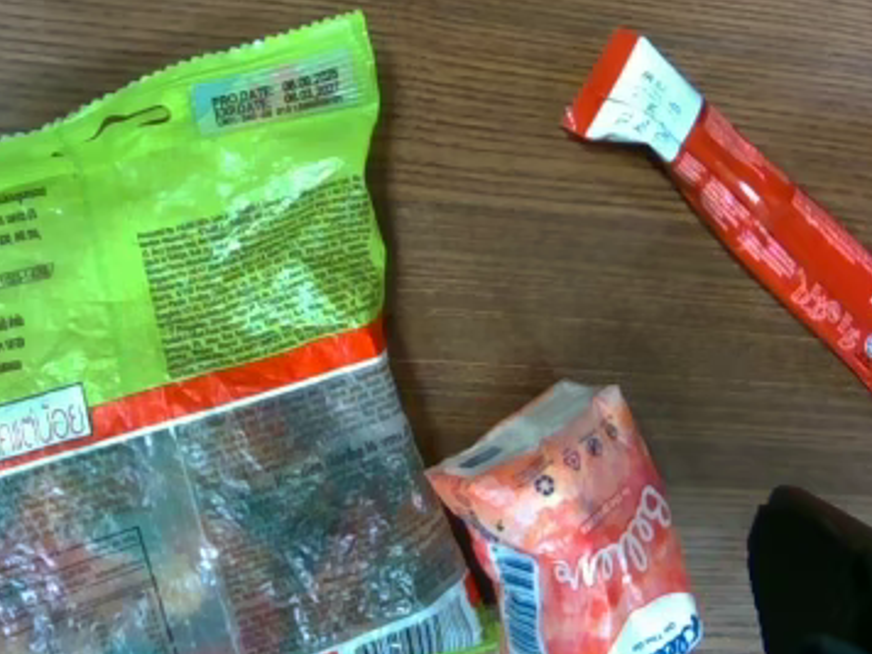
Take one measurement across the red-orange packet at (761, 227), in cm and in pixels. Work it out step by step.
Real size ≈ 2.8 cm
Opposite edges: (737, 256), (798, 186)
Size in pixels = sqrt((798 - 737)^2 + (256 - 186)^2) = 93 px
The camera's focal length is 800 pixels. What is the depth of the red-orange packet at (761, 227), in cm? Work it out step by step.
Depth = focal length * real size / size in pixels = 800 * 2.8 / 93 = 24.1 cm
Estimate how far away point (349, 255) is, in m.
0.197
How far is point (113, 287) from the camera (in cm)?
18.9
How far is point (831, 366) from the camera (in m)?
0.249
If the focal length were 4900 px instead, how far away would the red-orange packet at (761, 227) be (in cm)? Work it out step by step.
Depth = focal length * real size / size in pixels = 4900 * 2.8 / 93 = 147.5 cm
